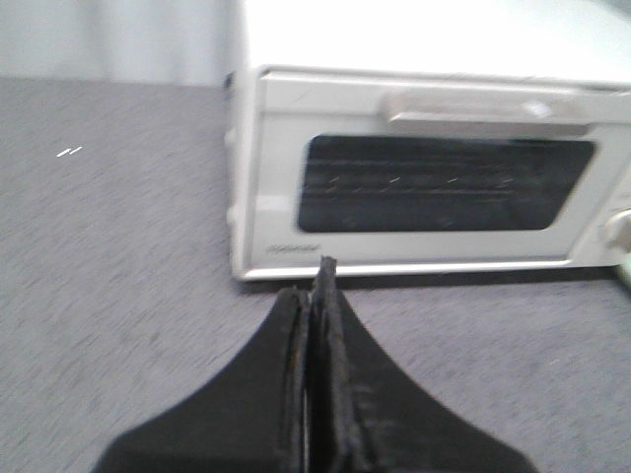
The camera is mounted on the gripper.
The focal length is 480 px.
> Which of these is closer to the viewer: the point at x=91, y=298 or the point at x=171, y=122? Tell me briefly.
Should be the point at x=91, y=298.
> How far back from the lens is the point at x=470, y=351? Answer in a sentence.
The camera is 15.2 inches from the point at x=470, y=351.
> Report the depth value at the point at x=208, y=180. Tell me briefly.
Estimated at 20.5 inches.
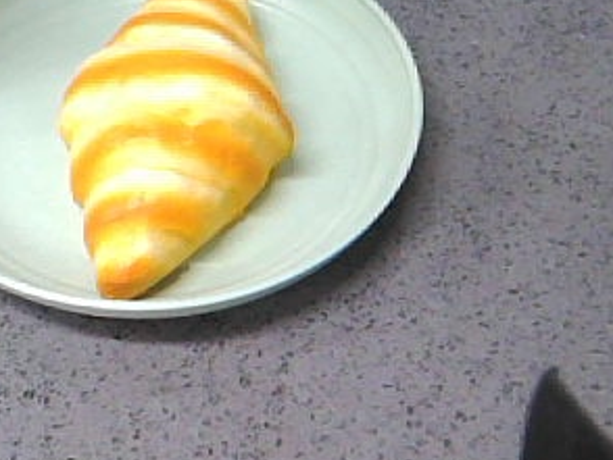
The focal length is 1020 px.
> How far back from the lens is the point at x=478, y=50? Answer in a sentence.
The camera is 17.0 inches from the point at x=478, y=50.
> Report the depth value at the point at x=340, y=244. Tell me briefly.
Estimated at 13.0 inches.
